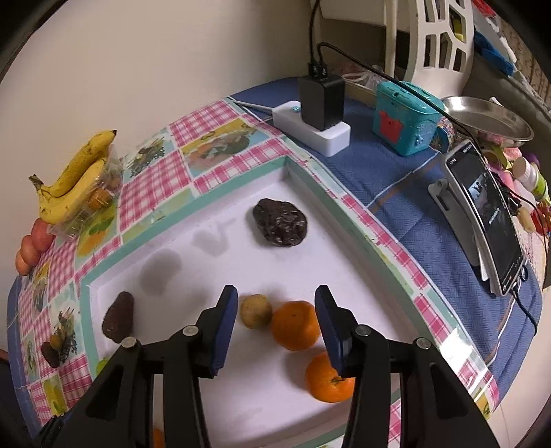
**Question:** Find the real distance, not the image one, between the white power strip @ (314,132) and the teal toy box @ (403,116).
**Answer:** 0.111 m.

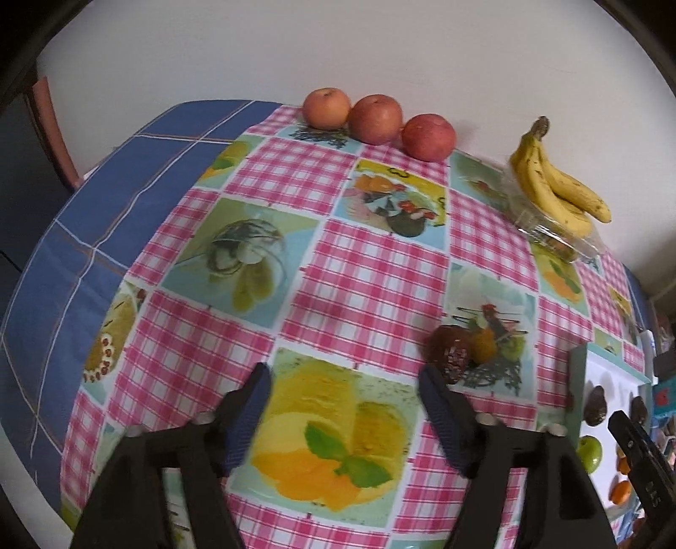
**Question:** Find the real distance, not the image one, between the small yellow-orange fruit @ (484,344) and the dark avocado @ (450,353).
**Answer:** 0.038 m.

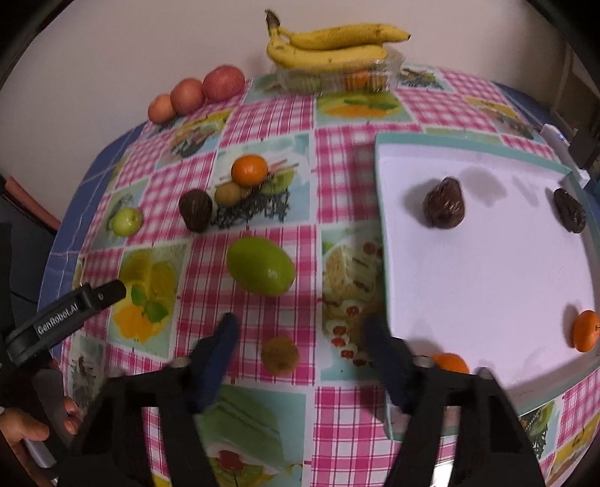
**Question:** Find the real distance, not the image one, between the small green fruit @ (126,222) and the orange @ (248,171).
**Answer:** 0.160 m.

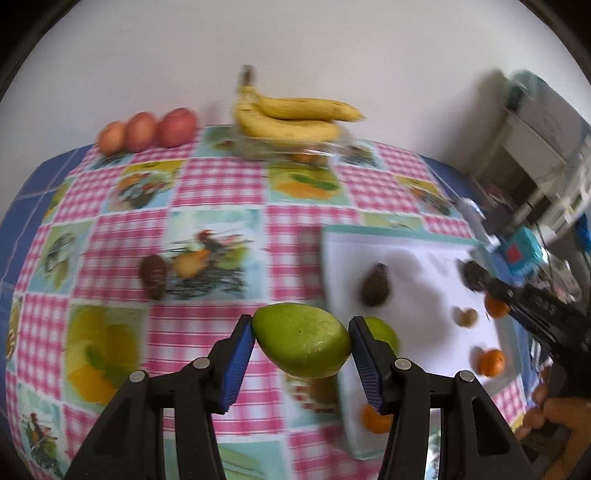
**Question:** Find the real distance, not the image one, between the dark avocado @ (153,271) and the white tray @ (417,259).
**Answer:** 0.300 m.

